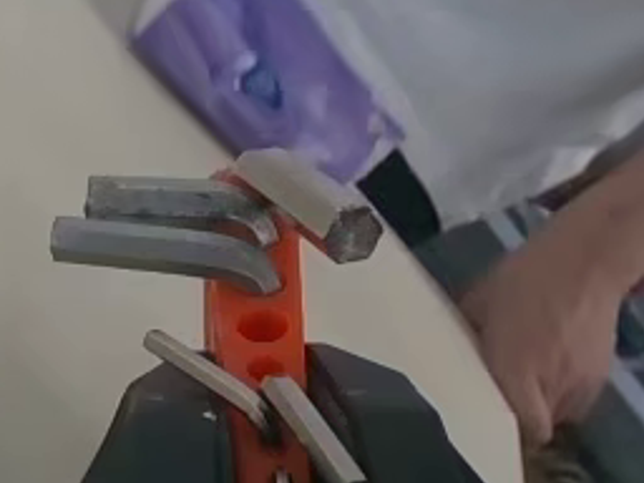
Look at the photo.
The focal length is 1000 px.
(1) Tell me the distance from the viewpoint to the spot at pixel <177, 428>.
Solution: About 7.7 cm
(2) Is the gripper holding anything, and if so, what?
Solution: Yes, it is holding an orange hex key holder with hex keys in it.
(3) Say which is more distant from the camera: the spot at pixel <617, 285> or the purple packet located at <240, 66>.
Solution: The spot at pixel <617, 285>
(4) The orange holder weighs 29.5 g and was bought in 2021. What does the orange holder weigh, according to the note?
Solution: 29.5 g
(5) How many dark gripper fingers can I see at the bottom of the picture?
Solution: There are two dark gripper fingers.
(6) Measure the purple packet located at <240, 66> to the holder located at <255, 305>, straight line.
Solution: About 42.4 cm
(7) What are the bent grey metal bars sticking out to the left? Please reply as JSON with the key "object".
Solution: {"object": "hex keys"}
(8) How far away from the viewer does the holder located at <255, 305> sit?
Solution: About 9.4 cm
